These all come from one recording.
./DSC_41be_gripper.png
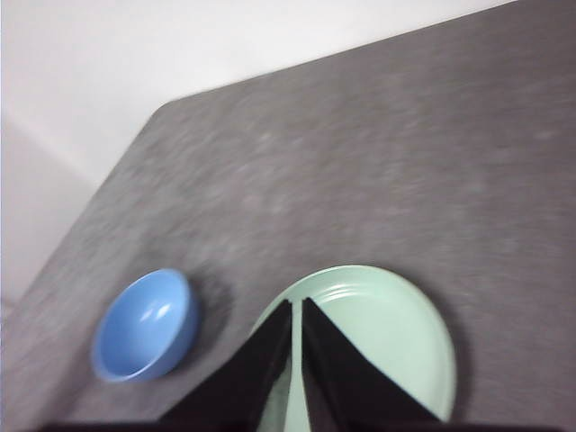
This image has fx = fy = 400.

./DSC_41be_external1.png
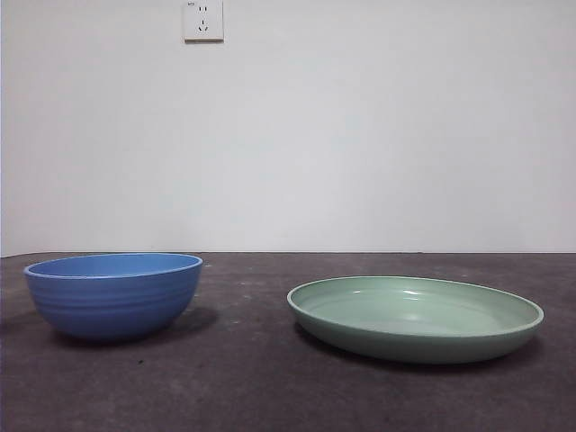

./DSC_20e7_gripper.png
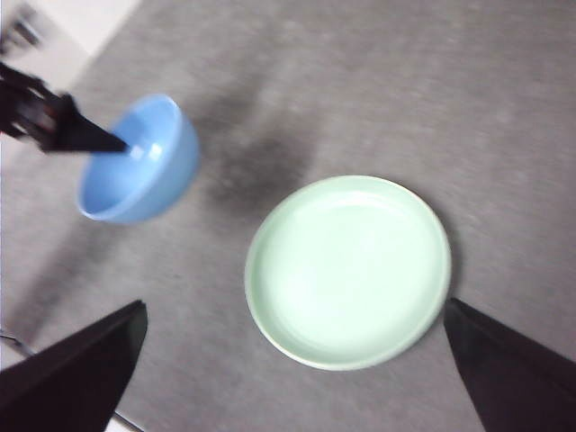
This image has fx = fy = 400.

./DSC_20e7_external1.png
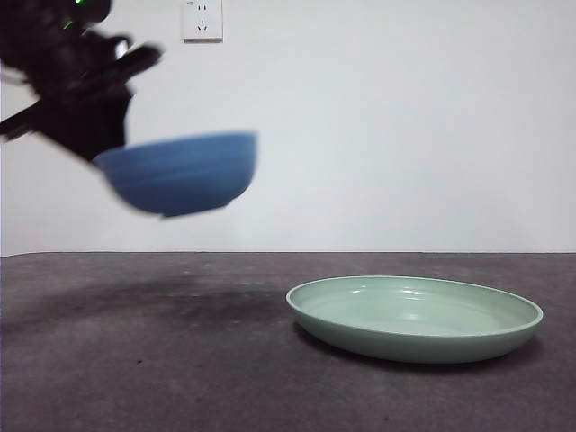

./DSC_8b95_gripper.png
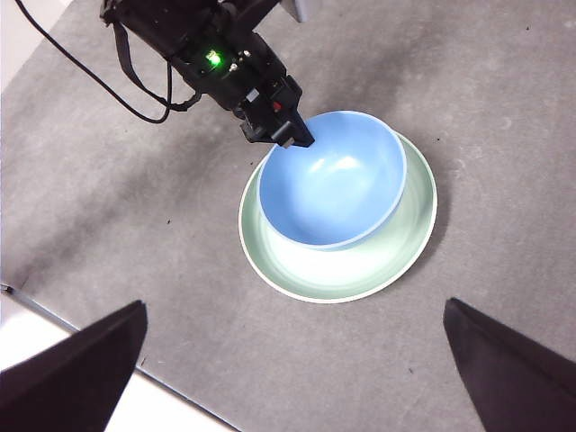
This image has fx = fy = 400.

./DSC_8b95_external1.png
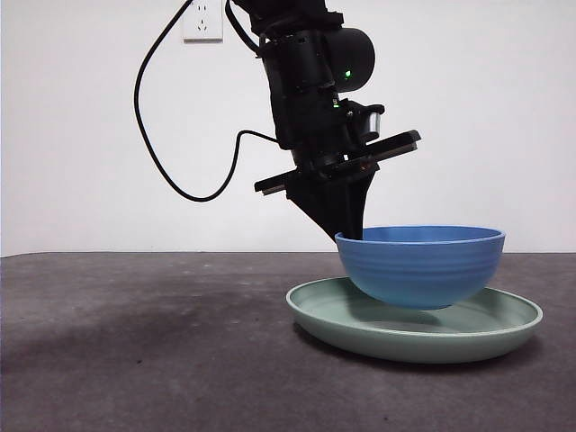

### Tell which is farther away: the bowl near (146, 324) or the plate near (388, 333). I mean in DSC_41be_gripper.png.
bowl

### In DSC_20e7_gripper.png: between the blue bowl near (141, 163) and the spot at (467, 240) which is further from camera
blue bowl near (141, 163)

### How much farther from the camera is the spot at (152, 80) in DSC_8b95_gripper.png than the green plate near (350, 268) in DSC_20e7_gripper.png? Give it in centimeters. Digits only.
19.9

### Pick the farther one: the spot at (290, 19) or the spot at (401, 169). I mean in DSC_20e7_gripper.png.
spot at (290, 19)

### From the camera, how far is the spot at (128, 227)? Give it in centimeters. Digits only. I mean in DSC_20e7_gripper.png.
55.6

